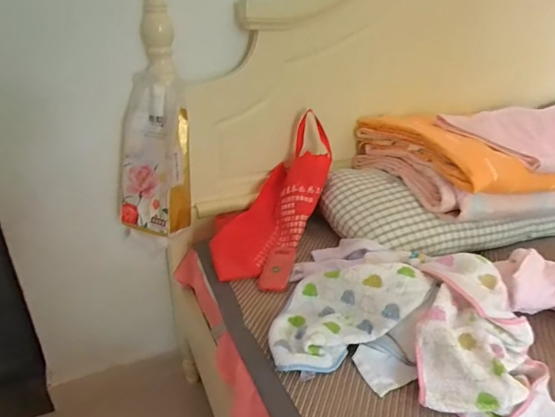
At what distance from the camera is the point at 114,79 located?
1.02 metres

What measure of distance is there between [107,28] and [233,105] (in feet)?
1.19

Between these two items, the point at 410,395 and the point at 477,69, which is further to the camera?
the point at 477,69

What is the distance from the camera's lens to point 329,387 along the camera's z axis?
0.60 metres

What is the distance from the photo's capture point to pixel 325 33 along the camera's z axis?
3.180 ft

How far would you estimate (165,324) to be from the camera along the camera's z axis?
1.10 m

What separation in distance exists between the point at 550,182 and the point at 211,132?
76.0 centimetres

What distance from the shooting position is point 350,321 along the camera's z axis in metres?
0.68

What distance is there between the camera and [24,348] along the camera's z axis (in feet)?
3.86

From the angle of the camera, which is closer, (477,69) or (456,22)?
(456,22)

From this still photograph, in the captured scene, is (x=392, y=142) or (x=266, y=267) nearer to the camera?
(x=266, y=267)

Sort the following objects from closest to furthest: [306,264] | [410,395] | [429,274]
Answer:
1. [410,395]
2. [429,274]
3. [306,264]

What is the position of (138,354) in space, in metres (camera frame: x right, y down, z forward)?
(-0.391, 0.411, 1.120)

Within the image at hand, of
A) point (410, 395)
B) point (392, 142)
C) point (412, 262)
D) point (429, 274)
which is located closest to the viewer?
point (410, 395)

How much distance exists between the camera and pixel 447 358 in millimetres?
568

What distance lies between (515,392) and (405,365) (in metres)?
0.15

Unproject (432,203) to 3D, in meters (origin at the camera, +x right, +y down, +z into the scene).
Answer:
(0.336, -0.011, 0.861)

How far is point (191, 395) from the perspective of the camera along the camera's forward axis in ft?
3.93

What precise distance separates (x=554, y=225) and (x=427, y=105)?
486 millimetres

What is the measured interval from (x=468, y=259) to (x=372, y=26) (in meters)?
0.65

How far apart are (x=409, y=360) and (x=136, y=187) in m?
0.64

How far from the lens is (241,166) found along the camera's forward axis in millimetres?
981

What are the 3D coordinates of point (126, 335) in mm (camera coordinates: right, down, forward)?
(-412, 345, 1083)
